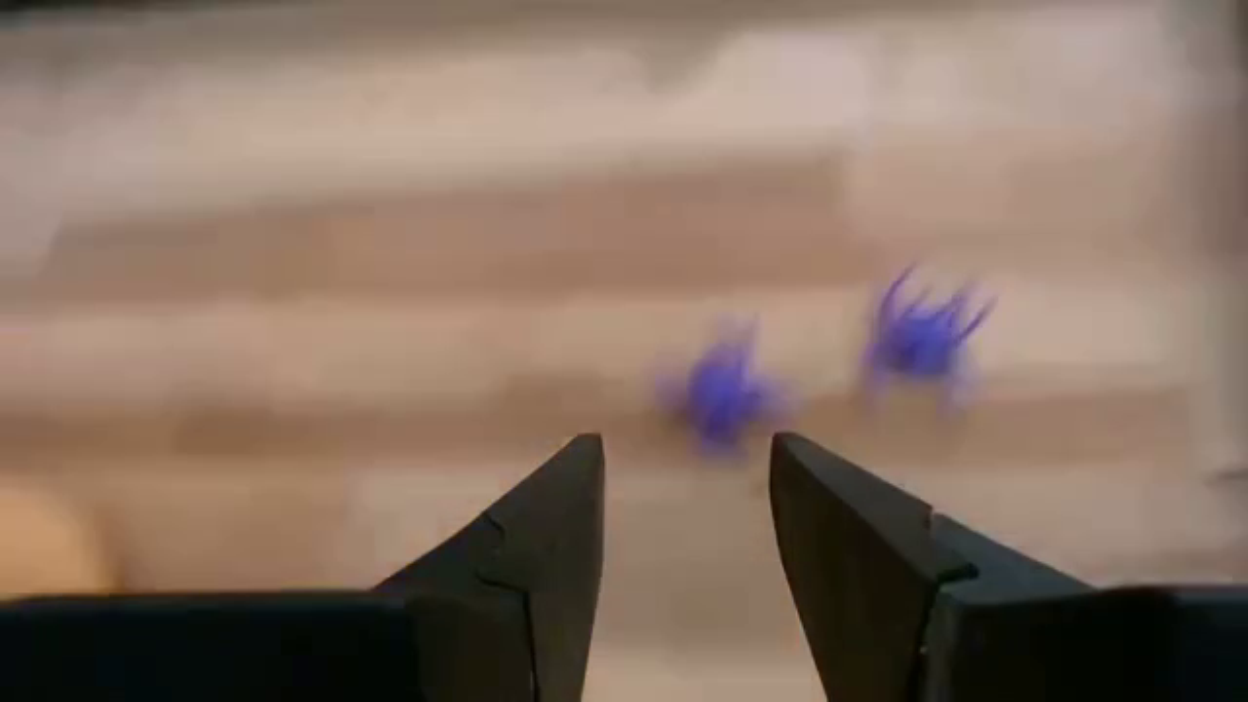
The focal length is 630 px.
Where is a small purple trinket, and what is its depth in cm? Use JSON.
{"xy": [917, 350], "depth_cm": 15.2}
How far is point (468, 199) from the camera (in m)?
0.172
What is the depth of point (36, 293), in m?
0.182
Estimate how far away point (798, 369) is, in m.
0.154
